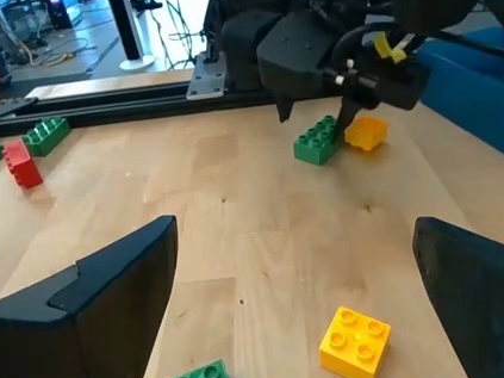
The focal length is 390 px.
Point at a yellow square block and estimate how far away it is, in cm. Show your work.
Position in the image: (355, 339)
Edge pixels: (324, 334), (382, 358)
Apparent size = sqrt((382 - 324)^2 + (358 - 334)^2) = 63 px
Real size ≈ 3.3 cm
Distance from the camera = focal length * real size / apparent size = 390 * 3.3 / 63 = 20.4 cm
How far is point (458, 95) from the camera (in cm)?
40.1
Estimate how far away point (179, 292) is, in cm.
28.2
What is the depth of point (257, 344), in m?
0.243
